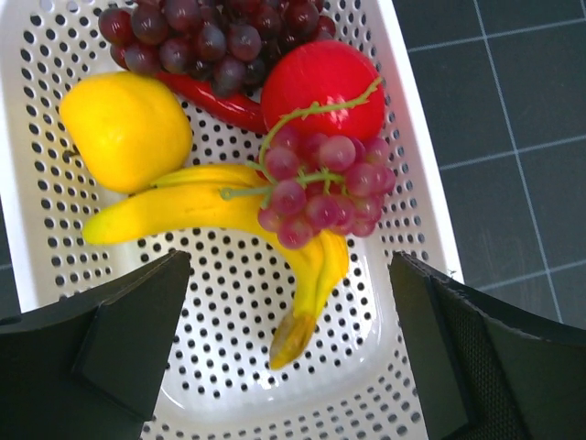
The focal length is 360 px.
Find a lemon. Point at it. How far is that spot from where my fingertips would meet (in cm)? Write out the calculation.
Where the fingertips would meet: pixel (287, 263), depth ≈ 14.9 cm
Lemon: pixel (126, 124), depth ≈ 21.2 cm
Forward = object depth - fingertip depth = 21.2 - 14.9 = 6.3 cm
Right of the fingertips ≈ -9.7 cm
Down from the fingertips ≈ -7.5 cm
Straight-line distance = √(forward² + right² + down²) = √(6.3² + (-9.7)² + (-7.5)²) = 13.8 cm
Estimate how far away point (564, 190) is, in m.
0.32
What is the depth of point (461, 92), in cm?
31.7
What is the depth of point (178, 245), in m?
0.27
